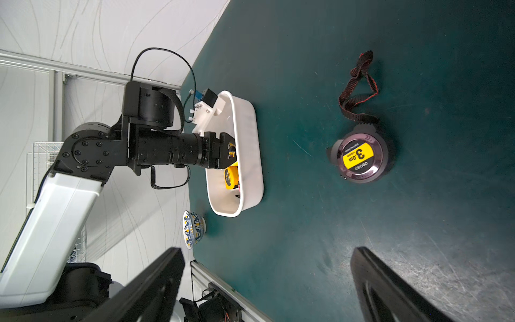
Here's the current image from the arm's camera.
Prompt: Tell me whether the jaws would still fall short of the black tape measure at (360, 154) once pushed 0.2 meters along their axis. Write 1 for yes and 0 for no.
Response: 0

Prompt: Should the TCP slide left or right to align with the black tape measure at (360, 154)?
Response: Right.

